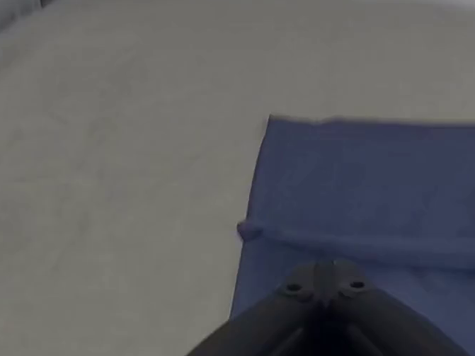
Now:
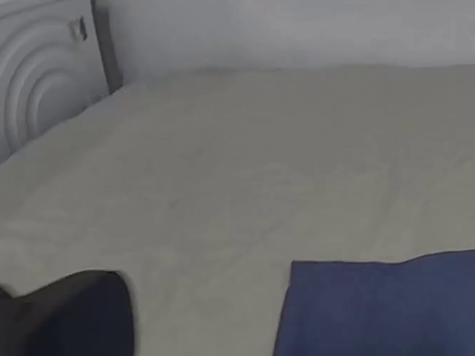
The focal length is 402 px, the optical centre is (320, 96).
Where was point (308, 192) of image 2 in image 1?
[238, 120]
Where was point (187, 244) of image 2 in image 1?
[107, 172]
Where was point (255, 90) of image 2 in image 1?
[192, 8]
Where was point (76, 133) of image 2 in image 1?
[2, 50]
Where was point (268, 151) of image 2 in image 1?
[199, 73]
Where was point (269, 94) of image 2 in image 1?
[205, 13]
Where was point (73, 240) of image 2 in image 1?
out of view
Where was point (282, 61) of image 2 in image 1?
out of view
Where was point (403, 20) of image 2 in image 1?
out of view
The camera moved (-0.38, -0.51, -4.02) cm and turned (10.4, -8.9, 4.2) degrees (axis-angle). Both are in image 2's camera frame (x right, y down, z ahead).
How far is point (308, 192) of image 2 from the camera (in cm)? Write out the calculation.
Match in image 1: (238, 120)
Lens distortion: small
Without the rotation = (238, 120) rotated by (-10.4, 8.9, -4.2) degrees = (305, 198)
Disparity in y = 198 − 192 = 6 px, too small to triangulate
Estimated depth ≈ 57.2 cm
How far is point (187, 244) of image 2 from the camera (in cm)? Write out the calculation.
Match in image 1: (107, 172)
Lens distortion: too large to triangulate
Estimated depth ≈ 48.1 cm
